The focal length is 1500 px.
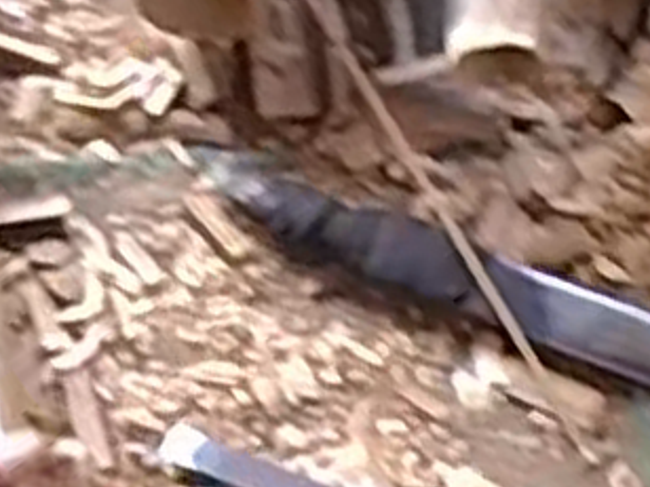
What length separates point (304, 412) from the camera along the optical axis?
0.653m

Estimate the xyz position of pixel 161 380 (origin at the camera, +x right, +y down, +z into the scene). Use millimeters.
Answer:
(-70, 60, 657)

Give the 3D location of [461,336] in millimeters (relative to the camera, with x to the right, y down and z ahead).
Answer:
(61, 41, 668)

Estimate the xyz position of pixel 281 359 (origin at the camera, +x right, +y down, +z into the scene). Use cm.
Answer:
(-1.9, 5.1, 66.2)

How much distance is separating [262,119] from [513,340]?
6.26 inches

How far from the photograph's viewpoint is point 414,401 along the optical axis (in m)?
0.654

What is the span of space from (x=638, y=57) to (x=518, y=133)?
0.076 meters

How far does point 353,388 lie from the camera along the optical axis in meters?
0.657

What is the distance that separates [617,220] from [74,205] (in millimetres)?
248

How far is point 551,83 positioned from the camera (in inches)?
28.65

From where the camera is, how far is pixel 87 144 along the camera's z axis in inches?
27.88

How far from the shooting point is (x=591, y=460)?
64.6 cm

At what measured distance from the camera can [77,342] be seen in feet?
2.162

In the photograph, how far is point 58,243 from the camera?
2.223 feet

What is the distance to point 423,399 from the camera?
65.6 centimetres
